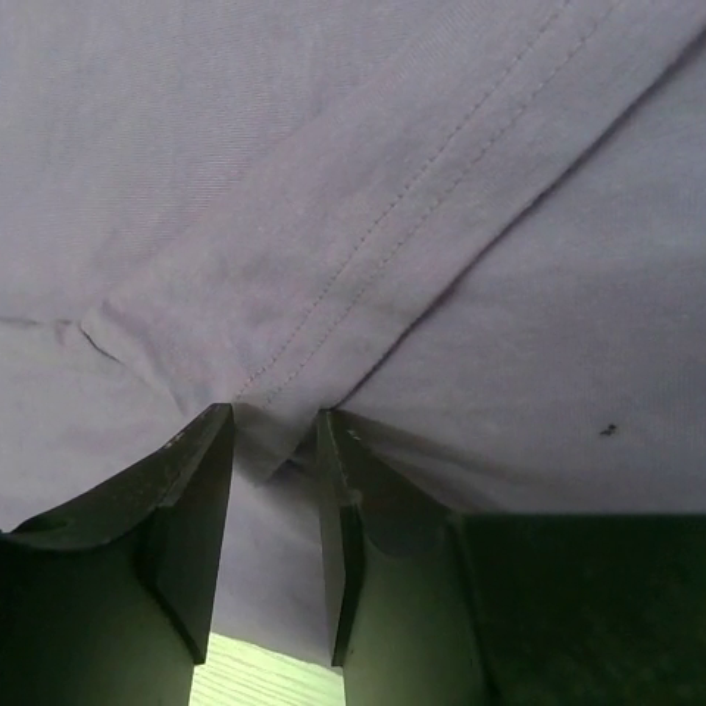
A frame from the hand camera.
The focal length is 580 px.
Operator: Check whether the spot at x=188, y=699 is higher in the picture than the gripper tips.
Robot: No
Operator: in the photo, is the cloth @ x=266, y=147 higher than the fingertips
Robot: Yes
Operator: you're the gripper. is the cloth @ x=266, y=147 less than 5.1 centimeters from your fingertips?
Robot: No
